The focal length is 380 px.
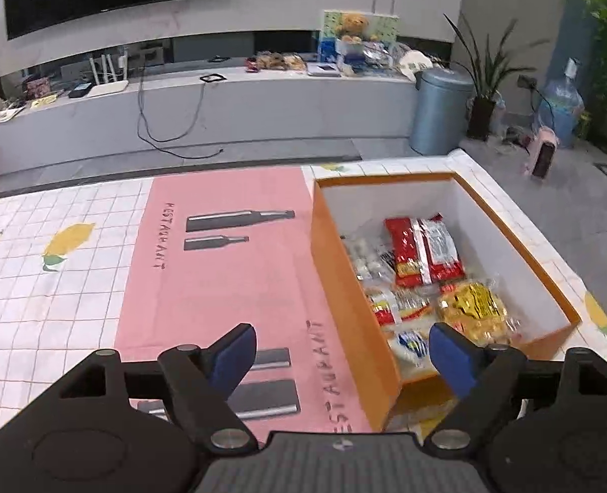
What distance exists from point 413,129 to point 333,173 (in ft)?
3.749

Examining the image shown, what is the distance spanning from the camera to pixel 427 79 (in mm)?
1446

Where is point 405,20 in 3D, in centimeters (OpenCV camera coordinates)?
(48.4, -114.3, 160.3)

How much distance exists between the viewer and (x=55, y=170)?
151.1 cm

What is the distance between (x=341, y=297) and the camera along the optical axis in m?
0.384

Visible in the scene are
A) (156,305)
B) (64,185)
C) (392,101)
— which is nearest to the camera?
(156,305)

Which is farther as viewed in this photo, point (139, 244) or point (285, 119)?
point (285, 119)

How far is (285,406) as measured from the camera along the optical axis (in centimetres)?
34.2

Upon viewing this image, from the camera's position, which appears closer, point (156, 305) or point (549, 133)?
point (156, 305)

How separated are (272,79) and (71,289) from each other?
130.5 centimetres

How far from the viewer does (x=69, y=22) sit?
1.331m

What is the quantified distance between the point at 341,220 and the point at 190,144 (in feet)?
4.347

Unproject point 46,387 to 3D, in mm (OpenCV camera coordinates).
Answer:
(-296, 157, 331)

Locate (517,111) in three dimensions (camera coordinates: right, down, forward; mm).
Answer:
(1343, -866, 2012)

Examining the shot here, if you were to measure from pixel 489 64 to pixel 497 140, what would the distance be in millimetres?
442

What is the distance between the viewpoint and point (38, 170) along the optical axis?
1520 millimetres

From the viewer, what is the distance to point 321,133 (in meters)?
1.680

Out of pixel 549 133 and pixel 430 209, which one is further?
pixel 549 133

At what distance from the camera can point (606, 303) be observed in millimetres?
956

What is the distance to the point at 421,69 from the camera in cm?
148.3

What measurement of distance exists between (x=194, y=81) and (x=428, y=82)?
100.9cm

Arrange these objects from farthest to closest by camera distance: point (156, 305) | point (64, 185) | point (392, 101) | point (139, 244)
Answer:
1. point (392, 101)
2. point (64, 185)
3. point (139, 244)
4. point (156, 305)

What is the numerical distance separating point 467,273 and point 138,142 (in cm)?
154.0
